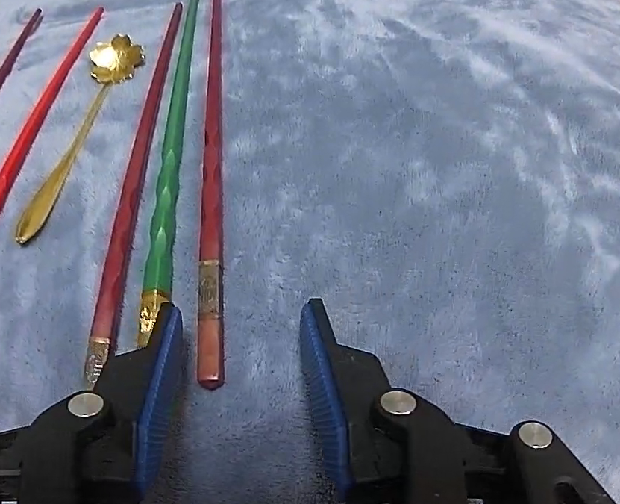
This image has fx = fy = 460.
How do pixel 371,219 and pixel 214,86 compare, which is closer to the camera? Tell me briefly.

Going with pixel 371,219.

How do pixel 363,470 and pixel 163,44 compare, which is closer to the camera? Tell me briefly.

Going with pixel 363,470.

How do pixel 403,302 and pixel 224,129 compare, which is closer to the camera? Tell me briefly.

Going with pixel 403,302.

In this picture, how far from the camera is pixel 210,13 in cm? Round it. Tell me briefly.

23 cm.

